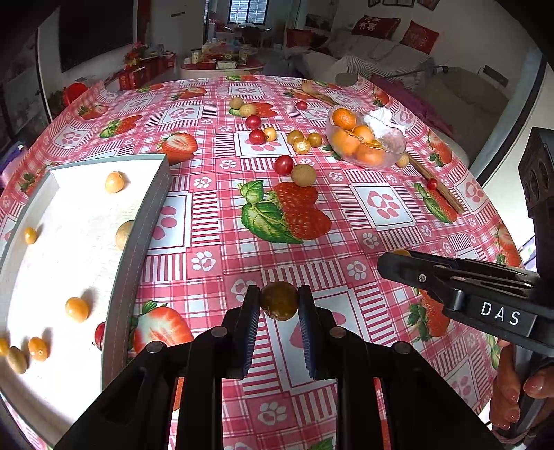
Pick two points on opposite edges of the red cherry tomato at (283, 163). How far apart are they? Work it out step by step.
True span ≈ 2.3 cm
Edge pixels: (279, 174), (288, 155)
Span in pixels = √((288 - 279)² + (174 - 155)²) = 21 px
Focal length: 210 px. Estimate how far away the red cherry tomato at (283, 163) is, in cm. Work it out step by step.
Distance from the camera = focal length × true span / span in pixels = 210 × 2.3 / 21 = 23.0 cm
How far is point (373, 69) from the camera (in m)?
1.072
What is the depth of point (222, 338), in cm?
7.4
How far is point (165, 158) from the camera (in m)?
0.176
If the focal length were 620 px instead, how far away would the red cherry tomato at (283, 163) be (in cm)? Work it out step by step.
Distance from the camera = focal length × true span / span in pixels = 620 × 2.3 / 21 = 67.9 cm
